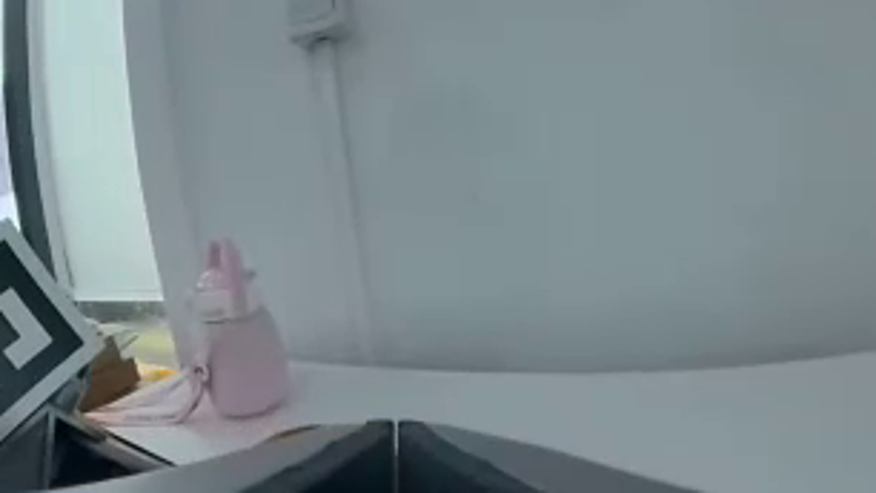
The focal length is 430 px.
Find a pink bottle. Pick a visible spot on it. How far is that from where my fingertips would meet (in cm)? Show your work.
Where the fingertips would meet: at (379, 410), depth ≈ 10.7 cm
Pink bottle: at (250, 374), depth ≈ 45.0 cm
Ahead = object depth - fingertip depth = 45.0 - 10.7 = 34.3 cm
Right of the fingertips ≈ -16.6 cm
Down from the fingertips ≈ 13.3 cm
Total distance = √(ahead² + right² + down²) = √(34.3² + (-16.6)² + 13.3²) = 40.4 cm
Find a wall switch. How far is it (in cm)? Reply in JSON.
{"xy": [319, 1], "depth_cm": 55.0}
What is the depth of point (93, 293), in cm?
124.1
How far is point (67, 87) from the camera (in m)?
1.160
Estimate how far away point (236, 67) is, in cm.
62.6
